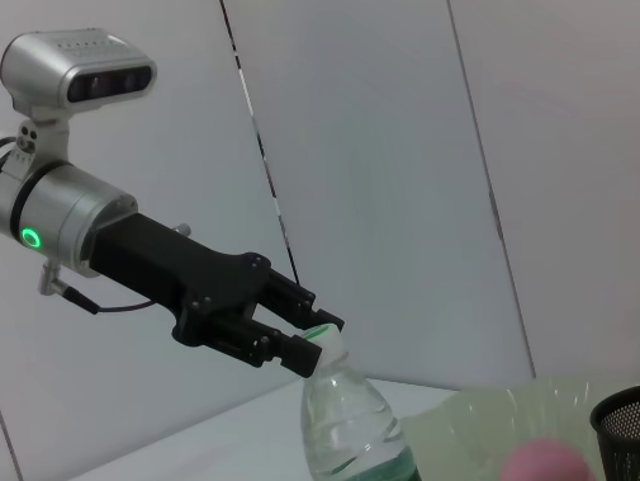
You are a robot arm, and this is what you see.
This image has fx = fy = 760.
(1) i need the depth for the spot at (x=330, y=474)
Solution: 42.2 cm
(2) Give me the range from the camera to the spot at (x=385, y=328).
Solution: 91.4 cm
(3) the spot at (x=463, y=1) vs the spot at (x=235, y=138), which is further away
Solution: the spot at (x=235, y=138)
(4) Straight-line distance, the spot at (x=51, y=380) to the spot at (x=463, y=1)?
Solution: 60.9 cm
(5) Say which is more distant from the camera: the spot at (x=442, y=213) or the spot at (x=51, y=380).
Solution: the spot at (x=51, y=380)
(6) Taking depth into account, what's the distance between the spot at (x=442, y=213) and the spot at (x=194, y=423)?
Solution: 43.4 cm
(7) How far does the spot at (x=194, y=423) lie from the point of view of this shot?
Solution: 97.7 cm
